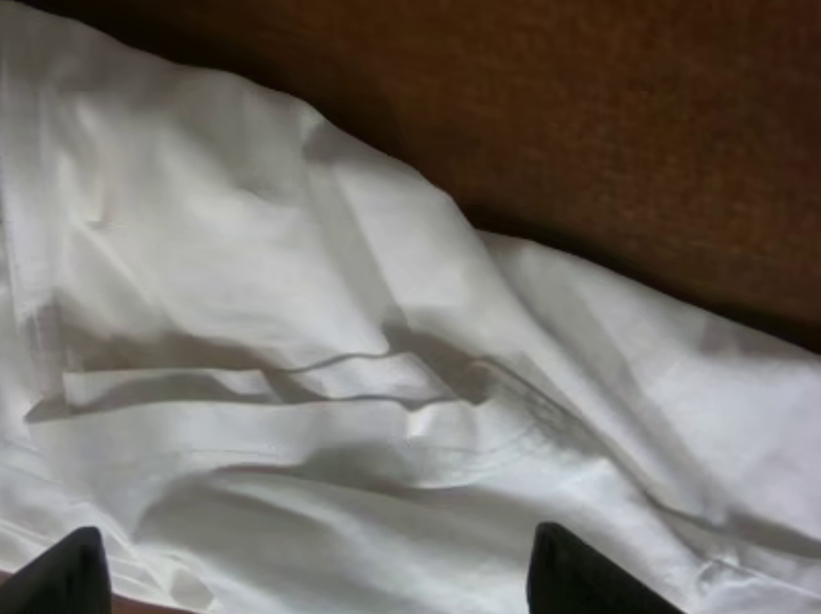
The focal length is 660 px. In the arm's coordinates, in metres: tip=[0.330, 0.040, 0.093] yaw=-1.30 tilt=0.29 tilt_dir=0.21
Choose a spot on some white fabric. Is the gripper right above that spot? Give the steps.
White fabric: at (234, 365)
Where the gripper would land: (316, 395)
Offset right in the image ≈ -0.023 m
Offset up in the image ≈ 0.007 m
Image right, in the arm's axes = (cos(yaw), sin(yaw)) = (cos(-1.30), sin(-1.30)) = (0.267, -0.964)
Image up, in the arm's axes = (-sin(yaw), cos(yaw)) = (0.964, 0.267)
Move = offset right × image right + offset up × image up = -0.023 × (0.267, -0.964) + 0.007 × (0.964, 0.267) = (0.001, 0.024) m
Goal = tip + move = (0.330, 0.040) + (0.001, 0.024) = (0.331, 0.064) m
Distance to move = √(0.001² + 0.024²) = 0.024 m
Lined up (within 0.02 m)? 0.024 ≥ 0.02, so no
